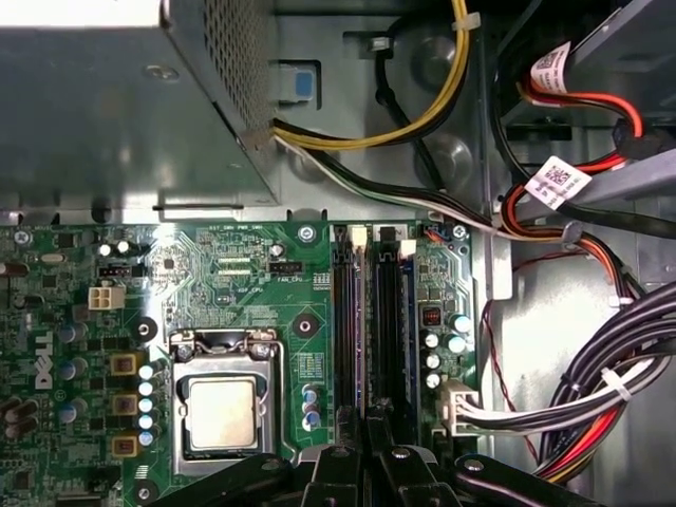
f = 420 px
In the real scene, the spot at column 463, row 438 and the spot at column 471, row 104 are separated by sixteen centimetres, point to point.
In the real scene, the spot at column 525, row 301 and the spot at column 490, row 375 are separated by four centimetres, point to point.
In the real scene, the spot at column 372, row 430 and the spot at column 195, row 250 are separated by twelve centimetres, point to point.
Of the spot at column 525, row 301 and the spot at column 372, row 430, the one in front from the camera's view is the spot at column 372, row 430.
